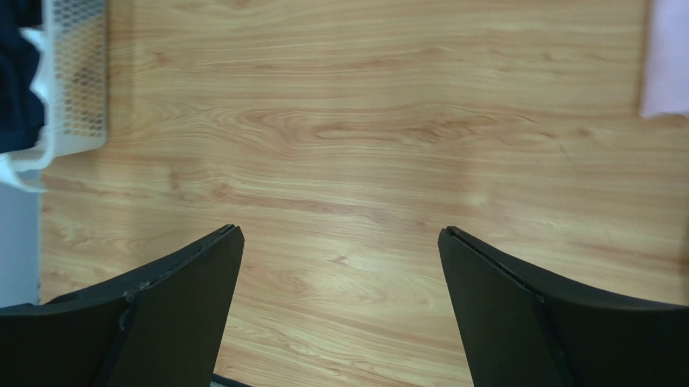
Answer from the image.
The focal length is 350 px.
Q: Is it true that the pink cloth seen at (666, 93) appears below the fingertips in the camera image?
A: No.
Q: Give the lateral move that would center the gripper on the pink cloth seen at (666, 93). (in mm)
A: I'd say 296 mm to the right.
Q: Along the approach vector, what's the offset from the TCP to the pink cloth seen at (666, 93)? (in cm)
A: 18.7 cm in the pointing direction.
